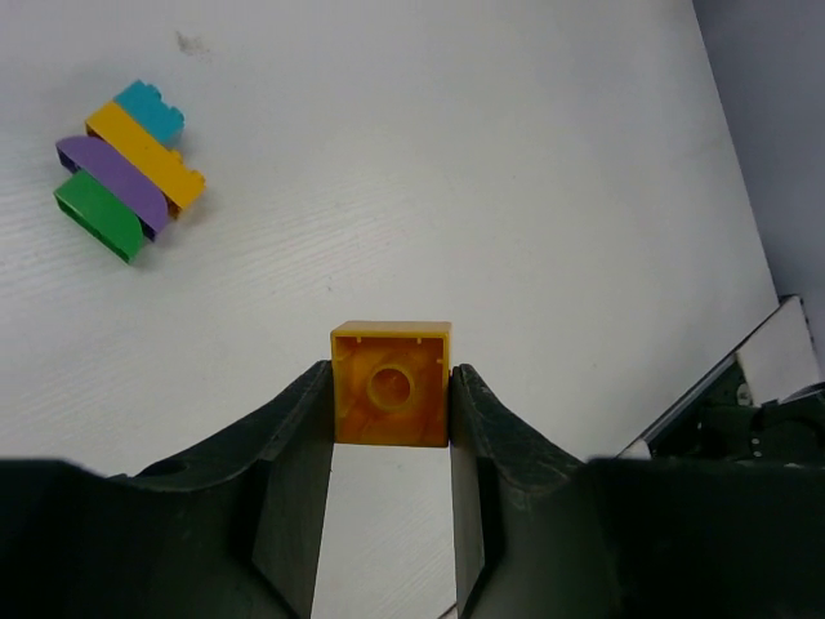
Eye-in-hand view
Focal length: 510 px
Question: Suppose a fan blew on the small green brick near (x=84, y=199) from the side that faces the centre of the picture. Which way would it get pushed, left or right?
Answer: Left

Question: After rotating the image 180 degrees, would the teal lego near (x=142, y=102) be shown higher than the small green brick near (x=84, y=199)?
Answer: No

Question: Would a gripper nudging the small green brick near (x=84, y=199) straight to the image's vertical midline push it right or left?
Answer: Right

Question: Within the frame, could more equal-width items be lined up side by side to the right of the plain yellow lego near (x=110, y=123) than to its left?
Answer: Yes

Question: Which side of the image centre is crowded by the teal lego near (x=142, y=102), right or left?
Answer: Left

Question: Placing a thin print of this photo face up on a lightbox and looking down, which side would the teal lego near (x=142, y=102) appear on: right or left?
Answer: Left

